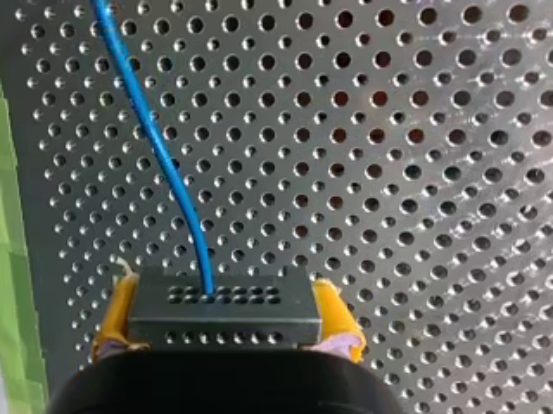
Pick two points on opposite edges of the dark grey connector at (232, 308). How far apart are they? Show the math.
Actual size ≈ 4.3 cm
Edge pixels: (132, 308), (317, 308)
Apparent size = 317 − 132 = 185 px
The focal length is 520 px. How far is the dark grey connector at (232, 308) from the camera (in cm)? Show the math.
Distance from the camera = focal length × actual size ÷ apparent size = 520 × 4.3 ÷ 185 = 12.1 cm
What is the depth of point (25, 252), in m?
0.387
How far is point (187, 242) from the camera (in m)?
0.346
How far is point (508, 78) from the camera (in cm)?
25.9
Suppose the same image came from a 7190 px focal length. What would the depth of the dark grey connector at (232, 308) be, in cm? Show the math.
Distance from the camera = focal length × actual size ÷ apparent size = 7190 × 4.3 ÷ 185 = 167.1 cm
